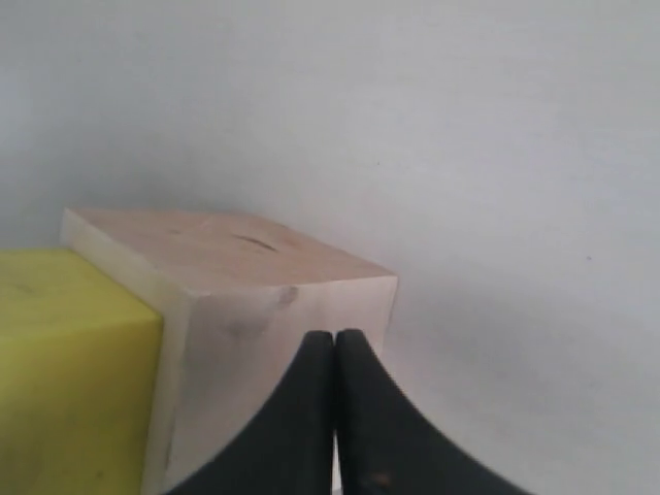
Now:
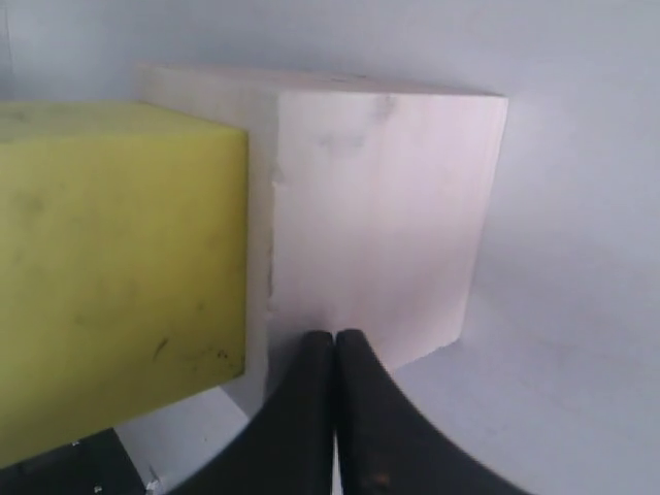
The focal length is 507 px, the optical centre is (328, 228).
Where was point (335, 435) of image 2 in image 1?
on the gripper
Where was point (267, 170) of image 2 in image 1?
[176, 356]
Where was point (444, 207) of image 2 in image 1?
hidden
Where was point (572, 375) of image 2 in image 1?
out of view
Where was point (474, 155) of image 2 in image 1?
[369, 324]
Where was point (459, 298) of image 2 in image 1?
hidden
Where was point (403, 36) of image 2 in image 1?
[316, 208]
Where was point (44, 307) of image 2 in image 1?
out of view
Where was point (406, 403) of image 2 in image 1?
on the gripper
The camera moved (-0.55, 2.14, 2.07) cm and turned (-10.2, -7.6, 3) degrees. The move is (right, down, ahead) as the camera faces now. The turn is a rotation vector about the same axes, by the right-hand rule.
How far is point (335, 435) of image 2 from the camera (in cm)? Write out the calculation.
In image 1: it moves with the camera, so can't triangulate
Depth by eye ≈ 10.2 cm
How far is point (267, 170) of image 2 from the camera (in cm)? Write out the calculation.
In image 1: (176, 356)
Lens distortion: small
With the camera's turn undone = (176, 356) rotated by (10.2, 7.6, -3) degrees = (254, 266)
Parallax in y = 266 − 170 = 96 px
Pixels from centre = 266 − 228 = 38 px
Depth = (focal length × move down − pixels from centre × move ahead) ÷ parallax = (507 × 2.14 − 38 × 2.07) ÷ 96 = (1084.98 − 78.66) ÷ 96 = 1006.32 ÷ 96 = 10.5 cm
